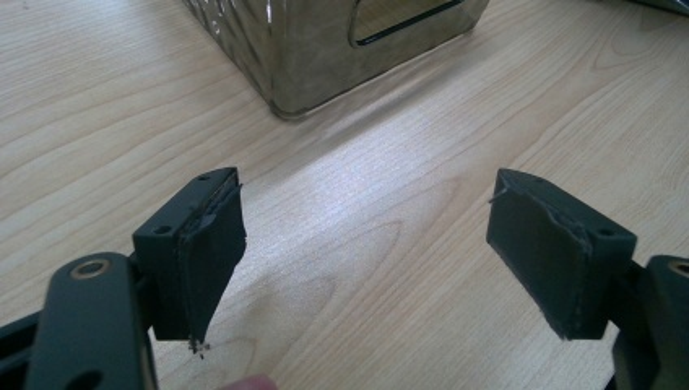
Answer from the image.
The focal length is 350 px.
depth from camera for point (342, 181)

16.3 cm.

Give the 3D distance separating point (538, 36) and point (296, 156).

18.9 cm.

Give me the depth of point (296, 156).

16.5 cm.

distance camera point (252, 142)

16.5 cm.

